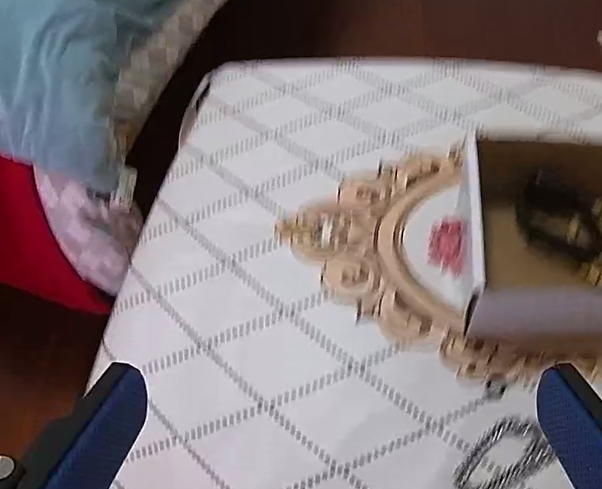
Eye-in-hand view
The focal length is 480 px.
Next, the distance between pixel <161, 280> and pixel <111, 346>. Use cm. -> 6.6 cm
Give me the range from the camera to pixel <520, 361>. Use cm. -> 28.0 cm
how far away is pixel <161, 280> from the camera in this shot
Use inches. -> 14.3 in
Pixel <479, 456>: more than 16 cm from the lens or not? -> yes
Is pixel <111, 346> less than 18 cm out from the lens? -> no
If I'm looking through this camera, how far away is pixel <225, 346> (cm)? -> 32.4 cm
